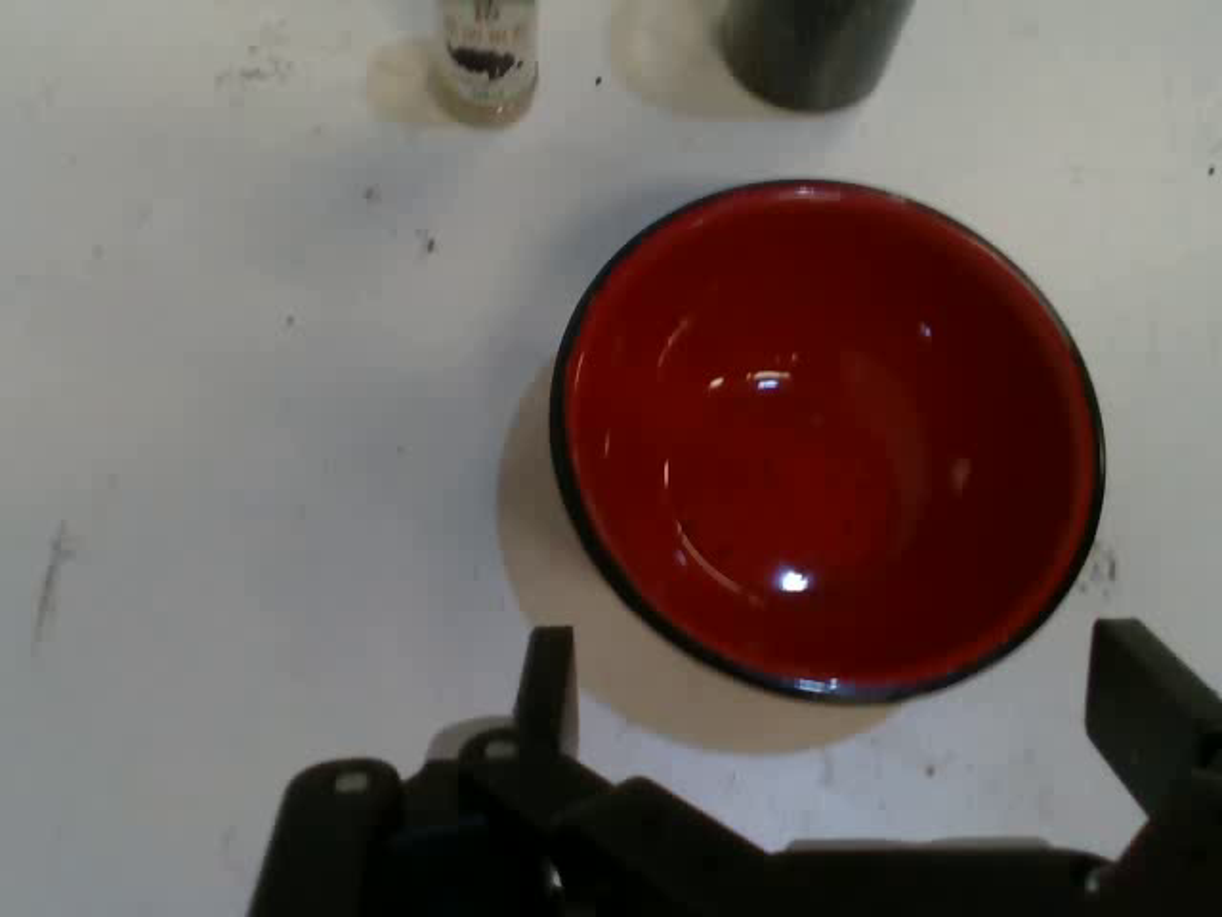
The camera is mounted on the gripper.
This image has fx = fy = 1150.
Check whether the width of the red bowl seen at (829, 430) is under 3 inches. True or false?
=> False.
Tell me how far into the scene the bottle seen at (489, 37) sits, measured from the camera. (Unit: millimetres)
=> ~383 millimetres.
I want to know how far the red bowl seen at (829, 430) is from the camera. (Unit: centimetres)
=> ~38.6 centimetres.
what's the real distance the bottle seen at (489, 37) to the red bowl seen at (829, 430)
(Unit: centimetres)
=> ~17.2 centimetres.
